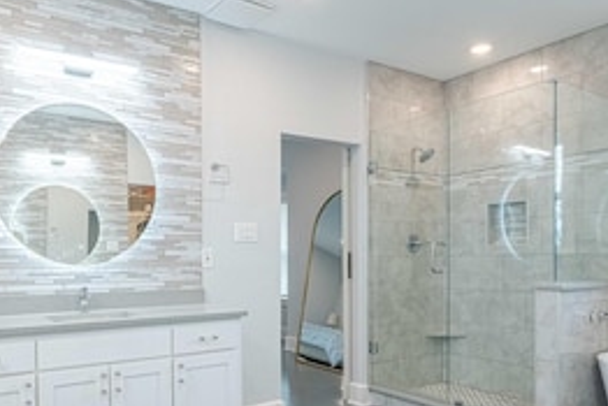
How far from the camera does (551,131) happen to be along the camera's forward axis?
3737 millimetres

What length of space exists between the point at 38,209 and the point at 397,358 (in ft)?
9.51

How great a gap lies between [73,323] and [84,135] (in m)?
1.17

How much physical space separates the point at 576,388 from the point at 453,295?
133 cm

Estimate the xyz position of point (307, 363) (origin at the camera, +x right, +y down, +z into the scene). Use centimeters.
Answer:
(-1, 184, 550)

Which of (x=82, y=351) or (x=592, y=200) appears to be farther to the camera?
(x=592, y=200)

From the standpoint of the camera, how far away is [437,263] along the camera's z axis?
4.38m

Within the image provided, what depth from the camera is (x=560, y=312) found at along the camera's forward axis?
9.86 feet

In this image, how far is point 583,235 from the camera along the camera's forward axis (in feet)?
11.8

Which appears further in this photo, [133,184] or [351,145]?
[351,145]

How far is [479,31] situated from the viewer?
3.85 meters

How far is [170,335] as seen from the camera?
8.22 feet

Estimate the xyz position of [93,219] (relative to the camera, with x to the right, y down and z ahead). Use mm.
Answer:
(-1237, 122, 2843)

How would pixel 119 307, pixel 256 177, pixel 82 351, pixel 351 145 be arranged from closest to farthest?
pixel 82 351
pixel 119 307
pixel 256 177
pixel 351 145

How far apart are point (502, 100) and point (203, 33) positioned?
7.67ft

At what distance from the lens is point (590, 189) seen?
12.1 ft

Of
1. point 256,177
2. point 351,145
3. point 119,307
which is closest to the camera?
point 119,307

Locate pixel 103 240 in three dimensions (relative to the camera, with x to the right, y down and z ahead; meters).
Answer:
(-1.19, 0.24, 2.85)

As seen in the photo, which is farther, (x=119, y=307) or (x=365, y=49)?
(x=365, y=49)

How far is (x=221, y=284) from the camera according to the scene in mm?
3265

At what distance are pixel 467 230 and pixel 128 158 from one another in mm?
2684

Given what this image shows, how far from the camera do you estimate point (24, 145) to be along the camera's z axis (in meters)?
2.66

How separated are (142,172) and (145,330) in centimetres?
103
